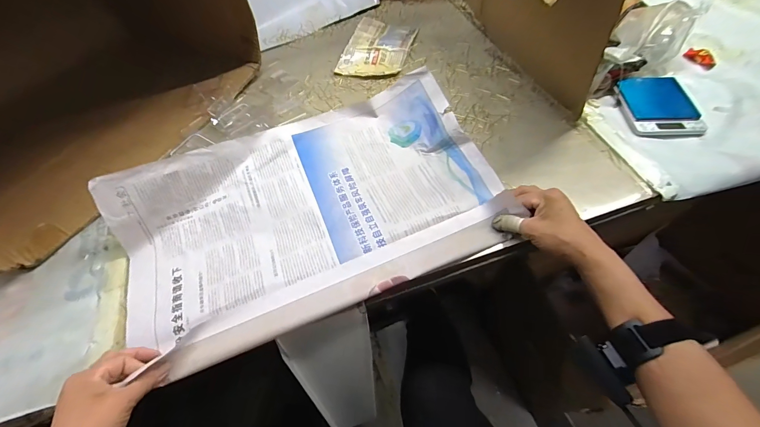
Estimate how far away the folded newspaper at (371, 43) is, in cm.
71.6
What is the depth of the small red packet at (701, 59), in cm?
61.7
